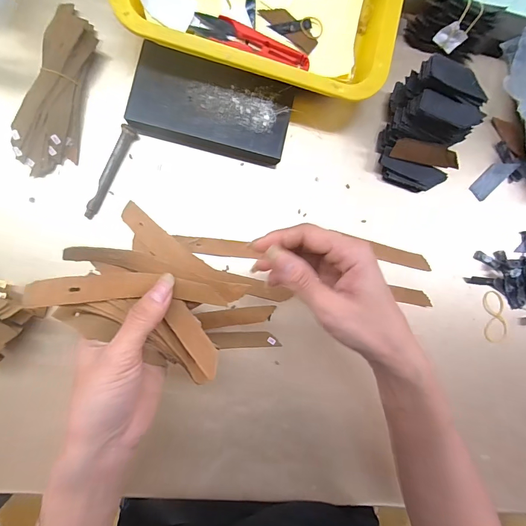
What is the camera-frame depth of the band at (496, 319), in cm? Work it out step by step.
Opposite edges: (493, 290), (496, 342)
Real size across the view ~ 6.1 cm
Size in the image = sqrt((496 - 493)**2 + (342 - 290)**2) = 52 px
Focal length ~ 340 px
Depth = focal length * real size / size in the image = 340 * 6.1 / 52 = 39.9 cm
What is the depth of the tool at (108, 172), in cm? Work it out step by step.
Opposite edges: (131, 127), (90, 219)
Real size across the view ~ 9.8 cm
Size in the image = sqrt((131 - 90)**2 + (219 - 127)**2) = 101 px
Depth = focal length * real size / size in the image = 340 * 9.8 / 101 = 33.0 cm
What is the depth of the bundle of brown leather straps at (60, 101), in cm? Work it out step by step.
Opposite edges: (68, 3), (39, 178)
Real size across the view ~ 16.3 cm
Size in the image = sqrt((68 - 39)**2 + (178 - 3)**2) = 177 px
Depth = focal length * real size / size in the image = 340 * 16.3 / 177 = 31.3 cm
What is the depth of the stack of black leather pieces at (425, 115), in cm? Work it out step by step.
Opposite edges: (458, 62), (396, 186)
Real size across the view ~ 14.7 cm
Size in the image = sqrt((458 - 396)**2 + (186 - 62)**2) = 139 px
Depth = focal length * real size / size in the image = 340 * 14.7 / 139 = 36.0 cm
